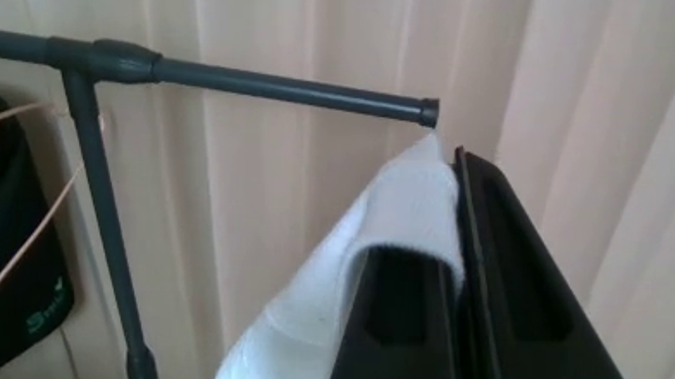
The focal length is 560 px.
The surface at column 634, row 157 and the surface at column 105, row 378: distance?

Approx. 106.3 cm.

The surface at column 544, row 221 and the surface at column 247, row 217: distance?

Approx. 43.5 cm.

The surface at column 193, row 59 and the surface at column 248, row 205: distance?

Approx. 23.3 cm.

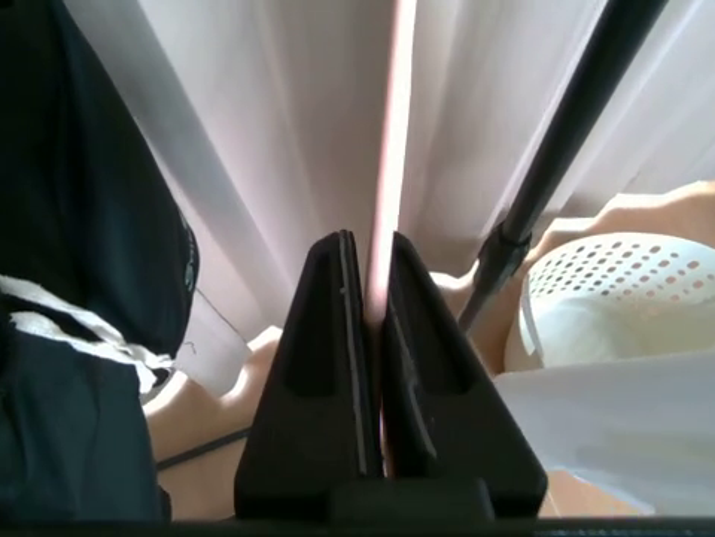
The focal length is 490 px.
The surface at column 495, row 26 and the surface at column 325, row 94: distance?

Approx. 21.9 cm.

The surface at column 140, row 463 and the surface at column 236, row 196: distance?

Approx. 30.9 cm.

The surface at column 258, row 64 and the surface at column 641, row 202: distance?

Approx. 118.9 cm.

